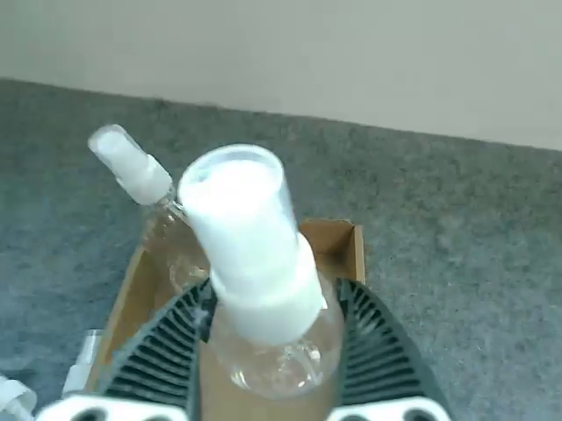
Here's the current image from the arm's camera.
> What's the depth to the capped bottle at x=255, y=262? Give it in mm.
about 92 millimeters
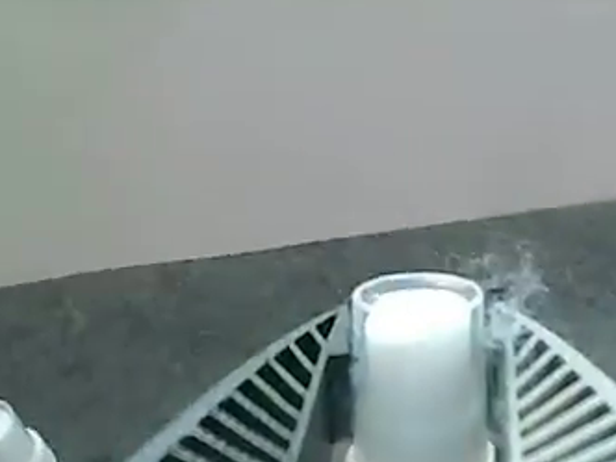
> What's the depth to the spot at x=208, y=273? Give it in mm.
about 558 millimeters
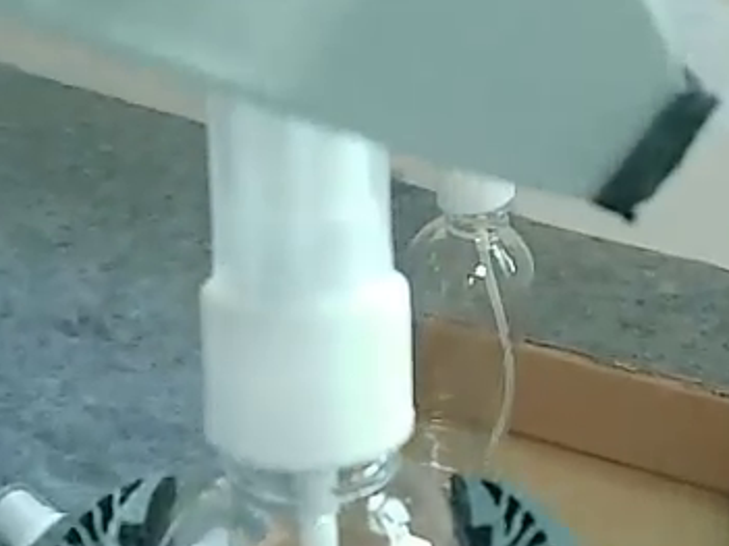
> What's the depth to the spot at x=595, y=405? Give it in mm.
about 333 millimeters
